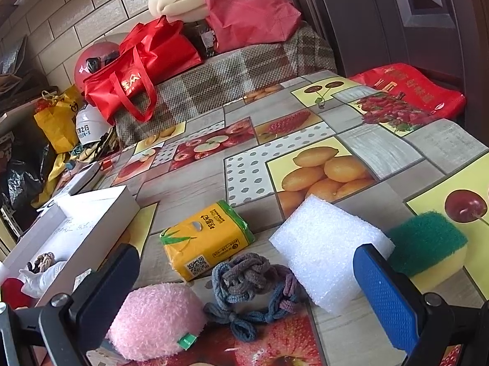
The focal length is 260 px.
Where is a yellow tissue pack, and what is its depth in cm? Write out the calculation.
Location: (205, 239)
Edges: (169, 262), (244, 220)
Apparent size = sqrt((244 - 169)**2 + (262 - 220)**2) = 86 px
Physical size ~ 7.2 cm
Depth = focal length * physical size / apparent size = 260 * 7.2 / 86 = 21.8 cm
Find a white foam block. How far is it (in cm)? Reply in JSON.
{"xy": [326, 251], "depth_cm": 13.4}
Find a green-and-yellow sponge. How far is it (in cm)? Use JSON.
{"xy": [431, 247], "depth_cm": 11.1}
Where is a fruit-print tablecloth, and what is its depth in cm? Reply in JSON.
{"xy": [332, 148], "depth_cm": 29.8}
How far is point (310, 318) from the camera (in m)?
0.14
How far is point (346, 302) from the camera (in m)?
0.11
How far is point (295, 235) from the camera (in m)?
0.17
